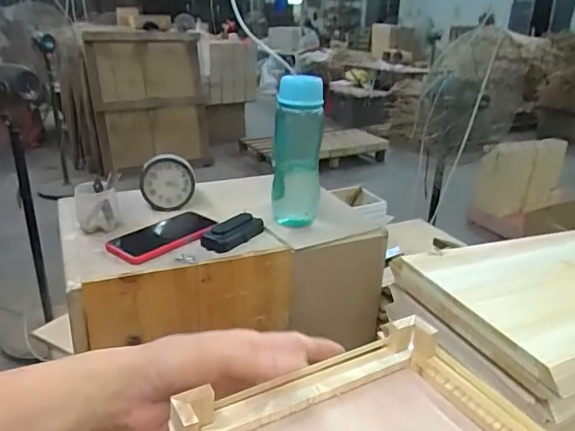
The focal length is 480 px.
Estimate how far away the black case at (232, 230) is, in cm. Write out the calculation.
Endpoints: (203, 247), (261, 218)
Physical size ≈ 9.9 cm
Size in pixels = √((261 − 203)² + (247 − 218)²) = 65 px
Distance from the camera = focal length × physical size ÷ size in pixels = 480 × 9.9 ÷ 65 = 73.1 cm
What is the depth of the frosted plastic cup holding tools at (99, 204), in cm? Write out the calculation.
Endpoints: (92, 181), (92, 233)
Physical size ≈ 8.2 cm
Size in pixels = 233 − 181 = 52 px
Distance from the camera = focal length × physical size ÷ size in pixels = 480 × 8.2 ÷ 52 = 75.7 cm
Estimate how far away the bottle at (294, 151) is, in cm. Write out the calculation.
Endpoints: (301, 74), (293, 228)
Physical size ≈ 25.4 cm
Size in pixels = √((301 − 293)² + (228 − 74)²) = 154 px
Distance from the camera = focal length × physical size ÷ size in pixels = 480 × 25.4 ÷ 154 = 79.2 cm
